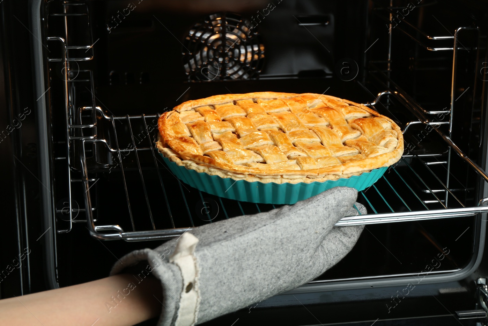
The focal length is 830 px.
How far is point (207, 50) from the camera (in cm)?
123.1
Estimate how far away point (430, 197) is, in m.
1.123
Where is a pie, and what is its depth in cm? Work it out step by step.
Pixel: (278, 137)
Opposite edges: (159, 133), (402, 140)
Size in pixels = √((402 - 159)² + (140 - 133)²) = 243 px
Actual size ≈ 31.8 cm
Distance = focal length · actual size / size in pixels = 830 · 31.8 / 243 = 108.6 cm
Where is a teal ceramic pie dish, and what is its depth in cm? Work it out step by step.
Pixel: (267, 189)
Opposite edges: (166, 165), (370, 185)
Size in pixels = √((370 - 166)² + (185 - 165)²) = 205 px
Actual size ≈ 25.3 cm
Distance = focal length · actual size / size in pixels = 830 · 25.3 / 205 = 102.4 cm
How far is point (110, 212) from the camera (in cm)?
110.8
